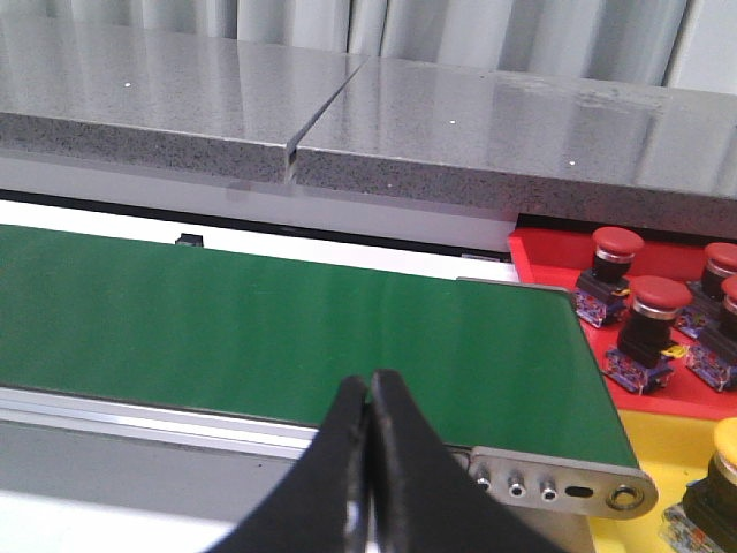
The camera is separated from point (699,532) by 27.5 centimetres.
As far as I can tell, the red tray at pixel (541,258) is 55.3 centimetres from the camera.
In the real scene, the red tray at pixel (541,258) and point (370,161) are separated by 19.2 centimetres, point to point.
Point (667,416) appears at a camera distance of 33.7 centimetres.
As far as I can tell, point (523,42) is 112.1 centimetres from the camera.
The difference in camera distance, the yellow tray at pixel (644,444) minus the yellow button at pixel (719,471), is 8.0 centimetres.
